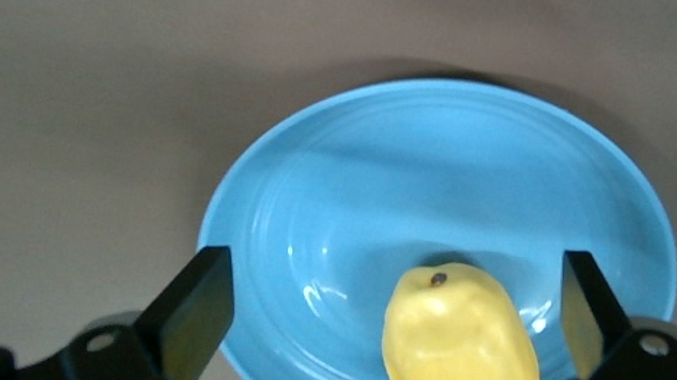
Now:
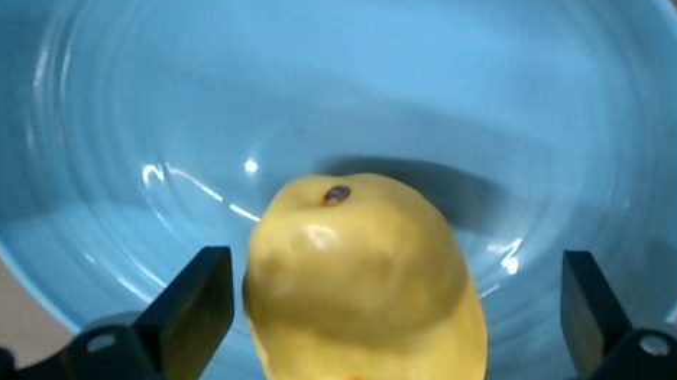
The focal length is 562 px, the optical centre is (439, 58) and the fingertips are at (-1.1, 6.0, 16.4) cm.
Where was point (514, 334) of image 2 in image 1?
[553, 370]
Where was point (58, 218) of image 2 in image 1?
[254, 328]
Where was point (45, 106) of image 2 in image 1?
[247, 254]
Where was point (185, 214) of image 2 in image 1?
[333, 313]
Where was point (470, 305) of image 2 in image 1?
[526, 343]
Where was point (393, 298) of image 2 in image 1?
[483, 340]
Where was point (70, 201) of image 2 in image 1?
[259, 316]
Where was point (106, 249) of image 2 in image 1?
[284, 344]
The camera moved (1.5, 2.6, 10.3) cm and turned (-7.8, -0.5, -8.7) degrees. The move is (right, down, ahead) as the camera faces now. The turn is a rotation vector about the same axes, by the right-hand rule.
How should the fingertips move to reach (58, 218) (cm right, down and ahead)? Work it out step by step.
Match in image 1: (254, 328)
Lens distortion: small
With the camera's turn undone = (254, 328) rotated by (7.8, 0.5, 8.7) degrees = (237, 210)
Shift in x = 237 − 58 = 179 px
Pixels from centre = 237 − 439 = -202 px
Depth = (focal length × move right − pixels from centre × move ahead) / shift = (562 × 1.5 − (-202) × 10.3) / 179 = (843 − (-2080.6)) / 179 = 2923.6 / 179 = 16.3 cm
Right of the camera ≈ -11.2 cm
Down from the camera ≈ 4.7 cm
Offset = (right, down, depth) − fingertips = (-11.2, 4.7, 16.3) − (-1.1, 6.0, 16.4) = (-10.1, -1.3, -0.1) cm
If I closed now, would that point be between the fingertips? no
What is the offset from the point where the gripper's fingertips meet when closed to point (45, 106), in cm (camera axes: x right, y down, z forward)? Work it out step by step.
Match in image 1: (247, 254)
Lens distortion: small
With the camera's turn undone = (247, 254) rotated by (7.8, 0.5, 8.7) degrees = (238, 142)
Shift in x = 238 − 45 = 193 px
Pixels from centre = 238 − 439 = -201 px
Depth = (focal length × move right − pixels from centre × move ahead) / shift = (562 × 1.5 − (-201) × 10.3) / 193 = (843 − (-2070.3)) / 193 = 2913.3 / 193 = 15.1 cm
Right of the camera = (x − centre x) × depth / focal length = (45 − 439) × 15.1 / 562 = -10.6 cm
Down from the camera = (y − centre y) × depth / focal length = (106 − 58) × 15.1 / 562 = 1.3 cm
Offset = (right, down, depth) − fingertips = (-10.6, 1.3, 15.1) − (-1.1, 6.0, 16.4) = (-9.5, -4.7, -1.3) cm
If I closed now, would that point be between the fingertips? no
